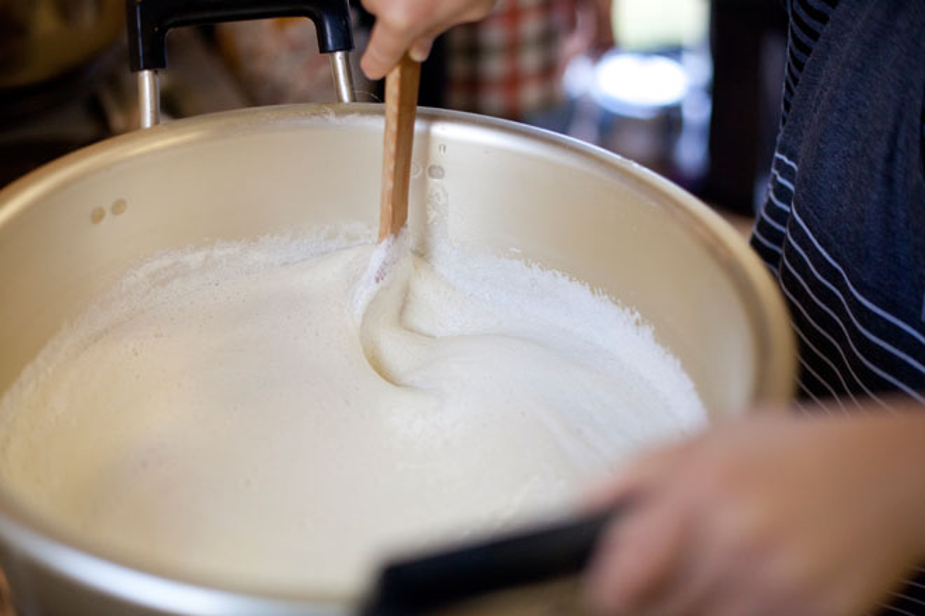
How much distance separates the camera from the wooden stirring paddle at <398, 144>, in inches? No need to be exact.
The camera is 44 in from the wooden stirring paddle at <398, 144>.
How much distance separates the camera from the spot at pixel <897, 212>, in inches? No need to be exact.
The camera is 42 in from the spot at pixel <897, 212>.
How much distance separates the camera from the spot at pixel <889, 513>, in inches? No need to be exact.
The camera is 30 in from the spot at pixel <889, 513>.
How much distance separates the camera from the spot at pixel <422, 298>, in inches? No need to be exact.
The camera is 48 in from the spot at pixel <422, 298>.
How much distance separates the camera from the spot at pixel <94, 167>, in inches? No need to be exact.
The camera is 43 in from the spot at pixel <94, 167>.
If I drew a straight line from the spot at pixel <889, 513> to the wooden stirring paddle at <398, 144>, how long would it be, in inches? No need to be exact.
20 in
